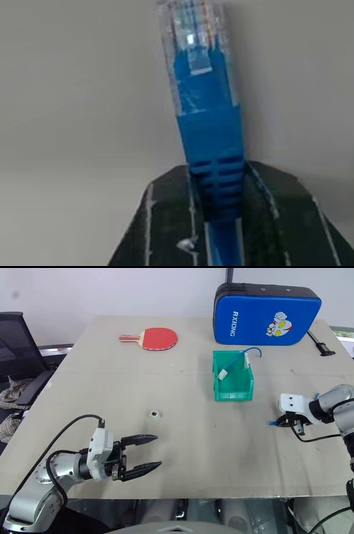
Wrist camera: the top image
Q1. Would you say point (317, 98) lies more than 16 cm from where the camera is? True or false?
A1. False

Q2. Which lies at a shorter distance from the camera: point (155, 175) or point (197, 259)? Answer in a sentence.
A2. Point (197, 259) is in front.

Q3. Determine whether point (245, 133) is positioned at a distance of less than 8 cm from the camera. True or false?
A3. False

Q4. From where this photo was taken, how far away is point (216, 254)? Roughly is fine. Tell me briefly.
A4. Maybe 10 cm.

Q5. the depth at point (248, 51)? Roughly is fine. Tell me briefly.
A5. Somewhere near 10 cm.

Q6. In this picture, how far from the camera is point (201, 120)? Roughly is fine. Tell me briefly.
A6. 10 cm or so.

